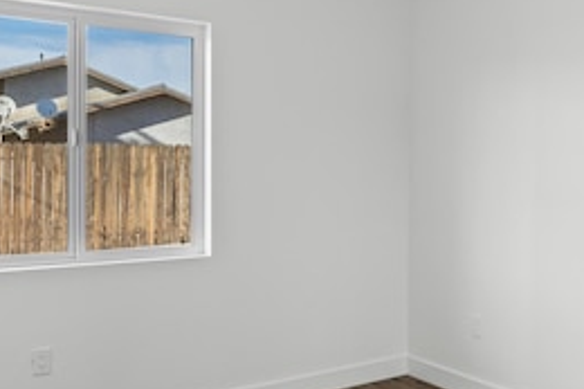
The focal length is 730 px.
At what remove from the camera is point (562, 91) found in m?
3.37

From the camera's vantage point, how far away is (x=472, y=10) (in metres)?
3.97

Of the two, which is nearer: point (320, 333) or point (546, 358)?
point (546, 358)

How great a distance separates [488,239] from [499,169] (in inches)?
15.5

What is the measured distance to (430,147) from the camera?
171 inches

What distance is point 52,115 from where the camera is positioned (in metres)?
3.78

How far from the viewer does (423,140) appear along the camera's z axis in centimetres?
441

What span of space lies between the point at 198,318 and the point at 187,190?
0.67 m

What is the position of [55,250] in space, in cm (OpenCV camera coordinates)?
(-107, 25, 380)

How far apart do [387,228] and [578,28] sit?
1772 mm

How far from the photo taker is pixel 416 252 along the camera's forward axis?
449 centimetres

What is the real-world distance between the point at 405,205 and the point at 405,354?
93 centimetres

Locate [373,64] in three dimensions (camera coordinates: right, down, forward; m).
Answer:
(0.51, -0.80, 4.42)

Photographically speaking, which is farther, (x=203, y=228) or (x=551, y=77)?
(x=203, y=228)

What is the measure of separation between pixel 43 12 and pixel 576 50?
2.50 metres

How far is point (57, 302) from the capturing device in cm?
370

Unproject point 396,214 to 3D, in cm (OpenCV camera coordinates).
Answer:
(66, 13, 453)

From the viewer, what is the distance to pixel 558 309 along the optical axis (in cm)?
343

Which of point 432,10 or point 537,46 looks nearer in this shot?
point 537,46

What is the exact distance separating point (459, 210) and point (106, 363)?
1955 mm

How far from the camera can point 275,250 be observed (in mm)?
4186
